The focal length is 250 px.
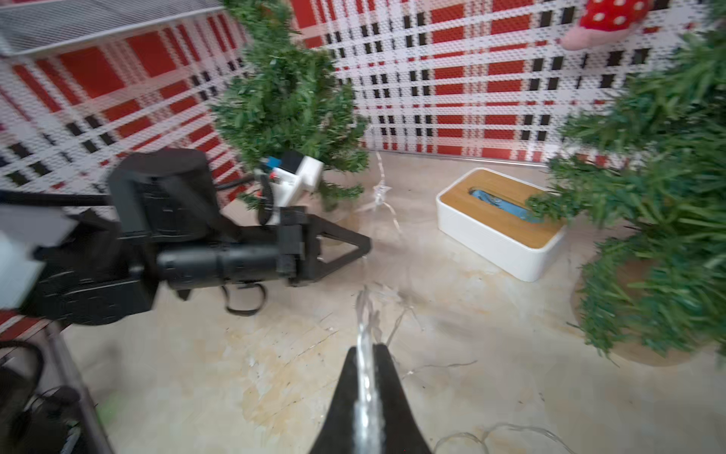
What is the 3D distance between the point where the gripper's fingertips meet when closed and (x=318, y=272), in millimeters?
175

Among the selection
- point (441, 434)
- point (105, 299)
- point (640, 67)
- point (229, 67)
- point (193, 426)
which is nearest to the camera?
point (105, 299)

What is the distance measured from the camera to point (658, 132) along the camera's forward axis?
7.32 inches

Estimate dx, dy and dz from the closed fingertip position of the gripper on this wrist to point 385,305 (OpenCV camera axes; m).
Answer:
(0.029, 0.063, 0.283)

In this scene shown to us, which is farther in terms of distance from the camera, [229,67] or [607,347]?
[229,67]

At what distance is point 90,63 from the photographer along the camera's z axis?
48.7 cm

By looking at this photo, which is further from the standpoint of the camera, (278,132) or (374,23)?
(374,23)

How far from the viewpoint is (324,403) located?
0.301 metres

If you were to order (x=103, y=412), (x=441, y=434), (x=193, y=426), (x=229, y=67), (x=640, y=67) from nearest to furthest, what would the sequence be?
(x=441, y=434), (x=193, y=426), (x=103, y=412), (x=640, y=67), (x=229, y=67)

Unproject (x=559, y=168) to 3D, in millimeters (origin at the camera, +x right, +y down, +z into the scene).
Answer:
(220, -57, 289)

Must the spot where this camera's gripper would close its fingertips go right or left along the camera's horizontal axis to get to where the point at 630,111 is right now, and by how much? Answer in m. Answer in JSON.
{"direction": "right", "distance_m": 0.202}

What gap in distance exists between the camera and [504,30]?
0.474m

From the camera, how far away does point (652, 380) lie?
25.4 cm

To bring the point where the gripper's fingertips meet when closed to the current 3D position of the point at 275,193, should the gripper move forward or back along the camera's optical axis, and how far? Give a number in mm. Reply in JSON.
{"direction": "forward", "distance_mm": 183}

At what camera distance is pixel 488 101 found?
0.566m

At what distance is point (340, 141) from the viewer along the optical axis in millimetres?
379

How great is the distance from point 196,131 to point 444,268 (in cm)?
68.7

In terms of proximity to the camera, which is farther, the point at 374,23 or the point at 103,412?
the point at 374,23

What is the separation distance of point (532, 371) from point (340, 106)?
37.7 cm

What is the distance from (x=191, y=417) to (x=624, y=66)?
81.1 cm

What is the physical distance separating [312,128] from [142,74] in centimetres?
49.5

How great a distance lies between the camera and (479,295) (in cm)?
35.8

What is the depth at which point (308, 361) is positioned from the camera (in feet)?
1.117

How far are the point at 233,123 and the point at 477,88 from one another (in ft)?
1.642

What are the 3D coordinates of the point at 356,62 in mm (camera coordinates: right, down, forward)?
(-23, -391, 665)

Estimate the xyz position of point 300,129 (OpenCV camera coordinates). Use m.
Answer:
(-0.093, -0.124, 0.362)
